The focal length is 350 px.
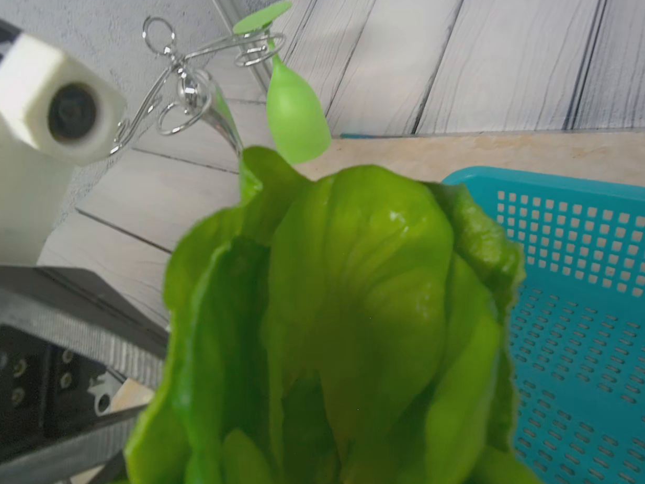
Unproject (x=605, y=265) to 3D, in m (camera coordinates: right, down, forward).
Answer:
(0.246, 0.018, 0.325)

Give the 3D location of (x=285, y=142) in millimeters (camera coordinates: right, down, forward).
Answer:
(-52, -128, 479)

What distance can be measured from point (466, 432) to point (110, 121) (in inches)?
5.39

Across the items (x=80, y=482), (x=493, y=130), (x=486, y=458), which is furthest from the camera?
(x=493, y=130)

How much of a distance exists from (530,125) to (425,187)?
537 mm

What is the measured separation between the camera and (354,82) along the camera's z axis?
2.056 feet

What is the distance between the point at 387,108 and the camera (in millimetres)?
624

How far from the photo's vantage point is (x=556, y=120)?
0.502 metres

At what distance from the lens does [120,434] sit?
99 millimetres

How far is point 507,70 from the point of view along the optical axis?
49.9 centimetres

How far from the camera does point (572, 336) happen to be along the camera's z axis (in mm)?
333

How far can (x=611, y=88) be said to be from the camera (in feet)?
1.478

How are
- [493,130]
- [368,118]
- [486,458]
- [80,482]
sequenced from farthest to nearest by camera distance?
[368,118] → [493,130] → [80,482] → [486,458]

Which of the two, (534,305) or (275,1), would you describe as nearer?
(534,305)

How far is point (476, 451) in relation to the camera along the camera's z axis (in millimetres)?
64

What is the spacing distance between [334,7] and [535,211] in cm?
43.4

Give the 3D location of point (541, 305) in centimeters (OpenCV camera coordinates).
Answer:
(21.2, 5.7, 35.9)

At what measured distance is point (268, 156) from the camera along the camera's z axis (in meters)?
0.086

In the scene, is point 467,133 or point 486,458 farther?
point 467,133

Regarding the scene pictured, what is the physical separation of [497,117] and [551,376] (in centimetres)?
36.4

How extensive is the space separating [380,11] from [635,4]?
0.297 m

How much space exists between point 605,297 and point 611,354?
0.164 feet

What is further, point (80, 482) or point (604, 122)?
point (604, 122)
